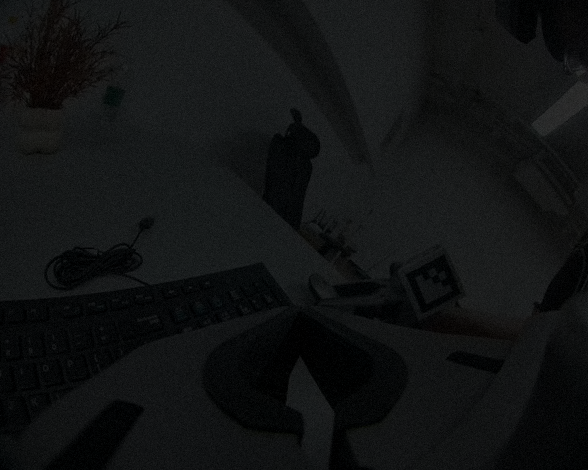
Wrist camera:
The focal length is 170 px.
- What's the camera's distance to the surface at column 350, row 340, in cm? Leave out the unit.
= 6.8
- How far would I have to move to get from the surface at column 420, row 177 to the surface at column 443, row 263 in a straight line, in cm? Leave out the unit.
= 291.1
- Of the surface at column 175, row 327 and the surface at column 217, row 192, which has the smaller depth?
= surface at column 175, row 327
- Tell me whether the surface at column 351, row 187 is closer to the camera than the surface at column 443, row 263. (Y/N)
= N.
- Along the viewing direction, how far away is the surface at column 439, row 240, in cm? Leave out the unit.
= 211.6
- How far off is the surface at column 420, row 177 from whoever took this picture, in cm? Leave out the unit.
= 219.5
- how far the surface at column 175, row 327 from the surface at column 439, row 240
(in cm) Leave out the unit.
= 308.4
